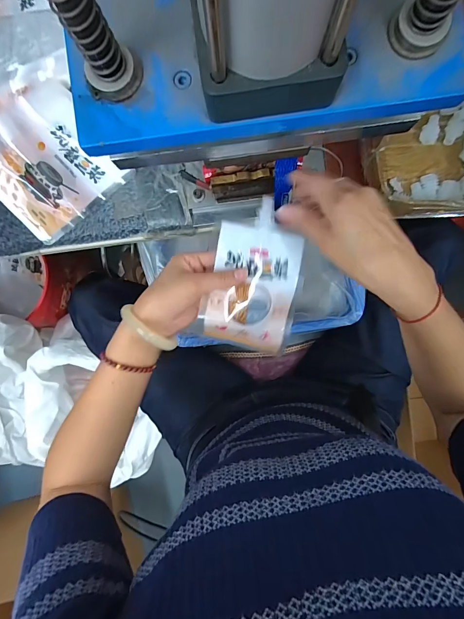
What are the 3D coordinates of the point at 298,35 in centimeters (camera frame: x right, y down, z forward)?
(3.3, -13.7, 16.2)

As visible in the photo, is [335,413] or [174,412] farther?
[174,412]

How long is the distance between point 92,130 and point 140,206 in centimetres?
24.1

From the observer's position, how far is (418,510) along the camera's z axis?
211 millimetres

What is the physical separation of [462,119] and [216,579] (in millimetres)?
522

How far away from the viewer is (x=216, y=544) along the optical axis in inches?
8.39

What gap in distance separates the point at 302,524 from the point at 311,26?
287 millimetres

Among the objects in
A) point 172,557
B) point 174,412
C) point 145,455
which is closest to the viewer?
point 172,557

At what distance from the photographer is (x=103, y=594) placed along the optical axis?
0.235m

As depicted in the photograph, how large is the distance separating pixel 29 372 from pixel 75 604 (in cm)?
63.4

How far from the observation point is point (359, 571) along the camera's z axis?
0.184m

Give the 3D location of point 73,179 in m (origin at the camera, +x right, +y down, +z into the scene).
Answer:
(-0.202, -0.165, 0.410)

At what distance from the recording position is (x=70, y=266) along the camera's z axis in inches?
34.43

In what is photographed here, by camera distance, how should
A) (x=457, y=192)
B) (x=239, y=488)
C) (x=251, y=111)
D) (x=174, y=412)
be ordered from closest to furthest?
(x=251, y=111), (x=239, y=488), (x=457, y=192), (x=174, y=412)

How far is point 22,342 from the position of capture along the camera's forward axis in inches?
29.50

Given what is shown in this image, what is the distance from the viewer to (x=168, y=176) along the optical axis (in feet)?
1.400

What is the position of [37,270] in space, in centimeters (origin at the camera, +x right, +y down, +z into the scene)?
(-51.9, -10.3, 86.3)

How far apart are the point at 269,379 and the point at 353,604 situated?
0.474 m

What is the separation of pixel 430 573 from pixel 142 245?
0.538 meters

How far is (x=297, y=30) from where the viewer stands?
0.161 metres

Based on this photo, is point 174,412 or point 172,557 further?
point 174,412

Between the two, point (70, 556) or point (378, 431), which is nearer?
point (70, 556)

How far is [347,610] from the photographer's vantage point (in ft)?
0.546
